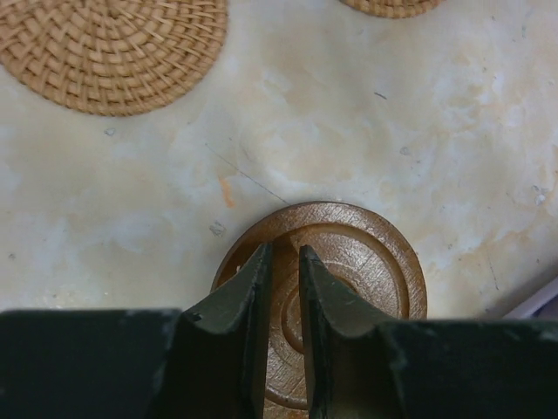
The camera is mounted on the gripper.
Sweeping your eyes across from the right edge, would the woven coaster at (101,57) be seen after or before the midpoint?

after

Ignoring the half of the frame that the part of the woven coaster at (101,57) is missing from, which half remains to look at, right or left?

left

